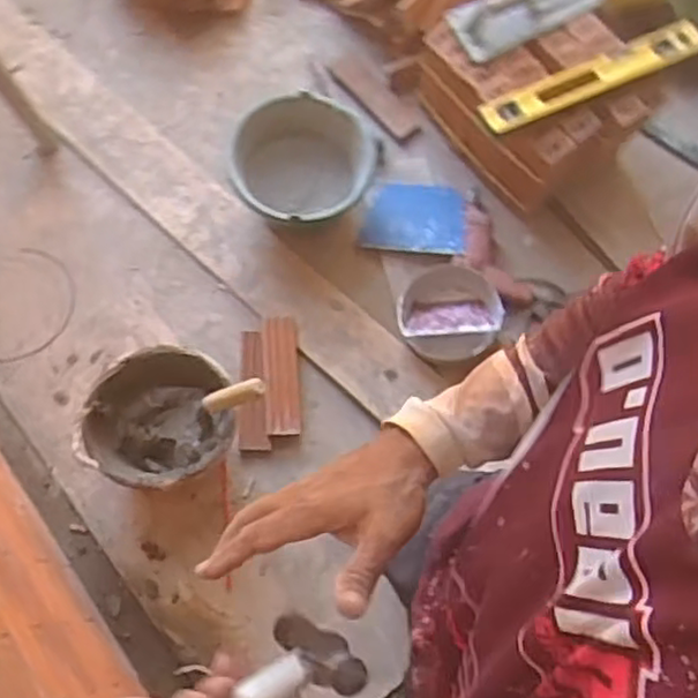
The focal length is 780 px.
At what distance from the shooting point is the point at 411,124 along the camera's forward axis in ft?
5.47

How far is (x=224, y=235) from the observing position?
5.278 ft

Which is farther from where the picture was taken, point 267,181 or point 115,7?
point 115,7

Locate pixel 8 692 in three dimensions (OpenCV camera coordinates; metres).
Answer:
(-0.371, 0.375, 0.825)

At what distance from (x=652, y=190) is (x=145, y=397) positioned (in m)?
1.08

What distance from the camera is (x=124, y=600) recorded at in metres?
1.38

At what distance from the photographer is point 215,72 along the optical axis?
172.7 centimetres

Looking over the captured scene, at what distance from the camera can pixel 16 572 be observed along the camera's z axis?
1107mm

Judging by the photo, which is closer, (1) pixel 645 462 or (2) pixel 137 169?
(1) pixel 645 462

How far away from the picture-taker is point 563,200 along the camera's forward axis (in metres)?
1.66

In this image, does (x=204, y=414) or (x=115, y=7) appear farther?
(x=115, y=7)

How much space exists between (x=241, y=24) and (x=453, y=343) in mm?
907

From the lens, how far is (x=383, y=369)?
4.910 feet

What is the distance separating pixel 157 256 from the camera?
1.58 meters

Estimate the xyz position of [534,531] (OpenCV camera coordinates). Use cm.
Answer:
(9.0, 8.9, 38.0)

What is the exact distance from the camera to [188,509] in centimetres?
141.5

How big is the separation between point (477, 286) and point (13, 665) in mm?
1038

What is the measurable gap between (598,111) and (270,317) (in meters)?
0.71

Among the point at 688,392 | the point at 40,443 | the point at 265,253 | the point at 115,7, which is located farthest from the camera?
the point at 115,7

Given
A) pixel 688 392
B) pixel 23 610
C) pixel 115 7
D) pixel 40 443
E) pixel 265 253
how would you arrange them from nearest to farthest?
pixel 688 392 < pixel 23 610 < pixel 40 443 < pixel 265 253 < pixel 115 7

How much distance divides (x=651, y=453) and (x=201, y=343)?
131.2cm

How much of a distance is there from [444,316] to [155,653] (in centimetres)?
80.9

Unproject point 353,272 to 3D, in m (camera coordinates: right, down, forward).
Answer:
(0.009, -0.152, 1.577)
